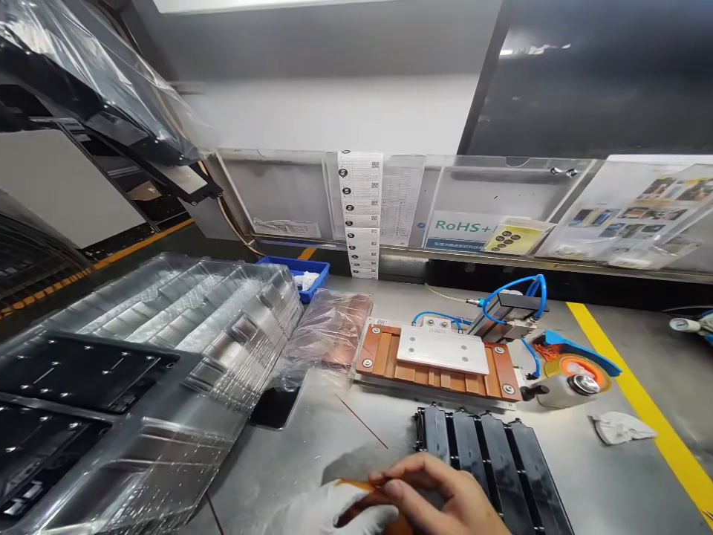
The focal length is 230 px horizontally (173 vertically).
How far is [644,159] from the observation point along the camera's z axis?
38.6 cm

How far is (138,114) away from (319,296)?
561 mm

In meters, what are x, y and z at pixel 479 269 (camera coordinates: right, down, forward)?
(0.541, 0.012, 1.008)

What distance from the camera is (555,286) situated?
1.44 meters

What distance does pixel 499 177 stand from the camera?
456mm

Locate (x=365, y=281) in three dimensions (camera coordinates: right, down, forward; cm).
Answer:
(3.6, 6.8, 85.5)

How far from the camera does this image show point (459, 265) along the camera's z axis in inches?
42.03

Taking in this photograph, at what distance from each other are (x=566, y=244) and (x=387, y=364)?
1.799 feet

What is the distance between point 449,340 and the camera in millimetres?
480

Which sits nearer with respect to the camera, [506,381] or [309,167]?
[506,381]

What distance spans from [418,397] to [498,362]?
19.1 cm

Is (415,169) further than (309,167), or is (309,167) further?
(309,167)

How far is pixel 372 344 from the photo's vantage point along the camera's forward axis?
498mm

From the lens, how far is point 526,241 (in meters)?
0.54

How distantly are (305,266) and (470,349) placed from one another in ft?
1.79

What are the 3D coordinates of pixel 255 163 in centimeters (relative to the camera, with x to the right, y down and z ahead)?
(-23.6, -32.4, 56.5)

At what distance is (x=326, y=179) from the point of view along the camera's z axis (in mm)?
542

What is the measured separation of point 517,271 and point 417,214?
29.59 inches

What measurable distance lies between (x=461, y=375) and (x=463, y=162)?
546mm

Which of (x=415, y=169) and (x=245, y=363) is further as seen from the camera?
(x=415, y=169)

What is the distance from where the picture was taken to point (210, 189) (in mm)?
551
